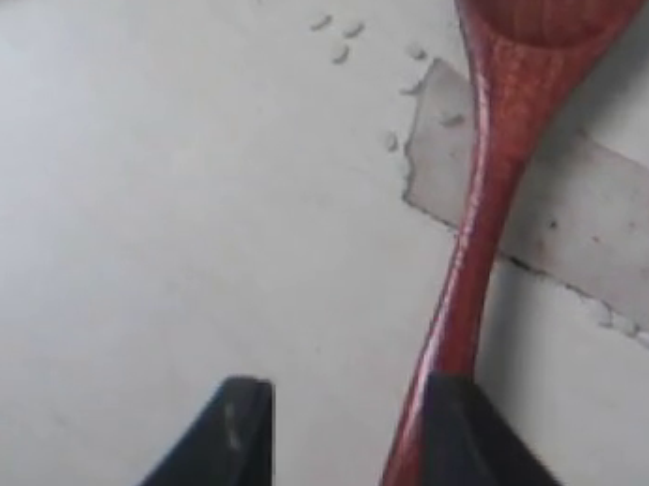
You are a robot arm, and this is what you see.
Does the gap between the lens and the spot at pixel column 424, row 158 exceed 9 centimetres? yes
How much farther from the camera is the spot at pixel column 451, row 227 than the spot at pixel column 503, row 428? Approximately 7.3 centimetres.
So how far away from us is the spot at pixel column 646, row 460 in this picture? Maybe 16.3 centimetres.
Let me know the depth of the spot at pixel column 623, row 265. Around 17.1 centimetres.
